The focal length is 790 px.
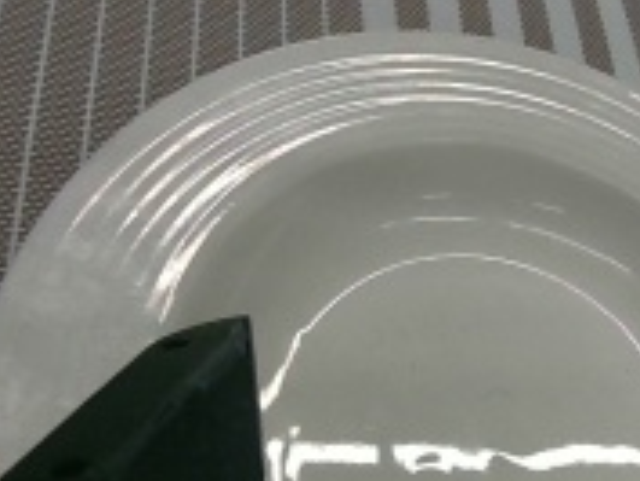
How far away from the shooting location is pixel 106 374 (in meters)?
0.160

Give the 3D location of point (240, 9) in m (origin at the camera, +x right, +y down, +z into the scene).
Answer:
(-0.022, -0.071, 0.259)

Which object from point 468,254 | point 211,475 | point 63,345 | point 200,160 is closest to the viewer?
point 211,475

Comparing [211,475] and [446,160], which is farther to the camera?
[446,160]

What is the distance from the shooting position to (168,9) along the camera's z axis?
0.255m

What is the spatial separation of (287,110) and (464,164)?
48 mm

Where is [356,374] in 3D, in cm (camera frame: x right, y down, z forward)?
(0.9, 3.2, 18.8)

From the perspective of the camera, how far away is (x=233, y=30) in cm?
25.4

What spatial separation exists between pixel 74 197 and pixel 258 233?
0.038m

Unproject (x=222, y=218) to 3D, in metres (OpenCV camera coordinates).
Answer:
(-0.021, -0.004, 0.185)

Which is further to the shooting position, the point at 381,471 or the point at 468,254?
the point at 468,254

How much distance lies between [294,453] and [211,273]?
0.044 meters

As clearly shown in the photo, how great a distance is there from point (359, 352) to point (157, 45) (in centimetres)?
11.3

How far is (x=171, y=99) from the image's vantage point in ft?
0.630

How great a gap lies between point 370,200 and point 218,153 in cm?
3.9

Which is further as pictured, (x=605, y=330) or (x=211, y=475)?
(x=605, y=330)

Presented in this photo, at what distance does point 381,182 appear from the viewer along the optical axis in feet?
0.670

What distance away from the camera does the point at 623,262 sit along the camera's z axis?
8.20 inches

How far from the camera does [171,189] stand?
18.2cm

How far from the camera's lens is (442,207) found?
0.209 m

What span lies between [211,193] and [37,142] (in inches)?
2.42

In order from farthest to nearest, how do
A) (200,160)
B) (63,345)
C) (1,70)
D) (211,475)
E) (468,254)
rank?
(1,70) → (468,254) → (200,160) → (63,345) → (211,475)

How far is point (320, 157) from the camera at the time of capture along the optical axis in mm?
198
